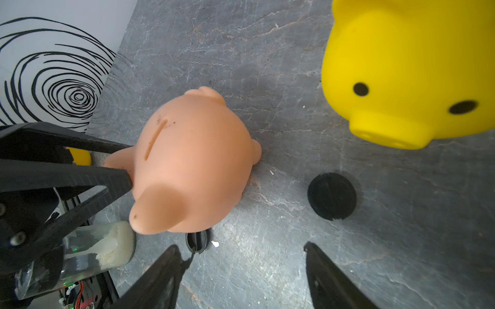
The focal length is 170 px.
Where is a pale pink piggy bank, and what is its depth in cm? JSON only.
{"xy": [195, 153], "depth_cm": 11.9}
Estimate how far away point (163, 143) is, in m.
0.121
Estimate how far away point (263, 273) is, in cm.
17.3
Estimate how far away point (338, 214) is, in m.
0.144
